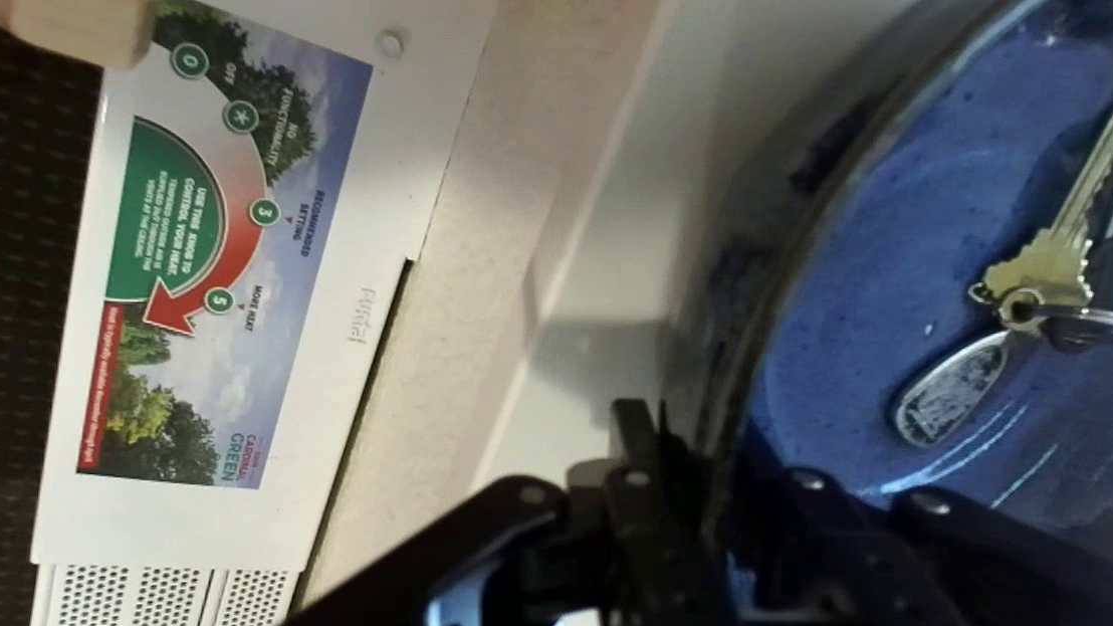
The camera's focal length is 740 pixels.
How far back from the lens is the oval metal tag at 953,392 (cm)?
18.3 cm
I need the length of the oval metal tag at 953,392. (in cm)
3.5 cm
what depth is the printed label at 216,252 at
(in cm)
30.1 cm
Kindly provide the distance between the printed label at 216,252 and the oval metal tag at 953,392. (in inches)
10.6 in
